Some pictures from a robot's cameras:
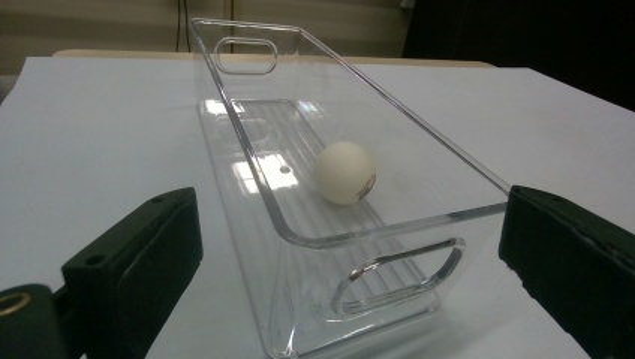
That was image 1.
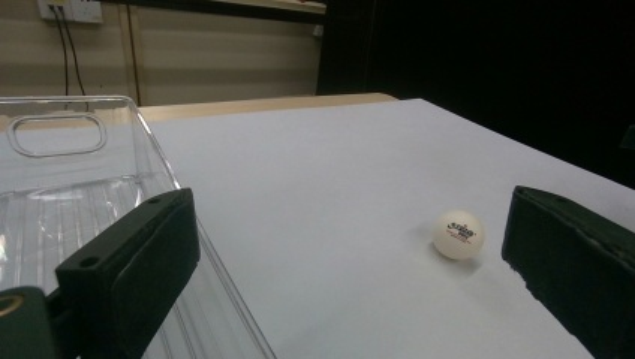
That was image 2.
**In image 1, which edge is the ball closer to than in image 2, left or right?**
Left

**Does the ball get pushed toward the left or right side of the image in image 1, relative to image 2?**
Left

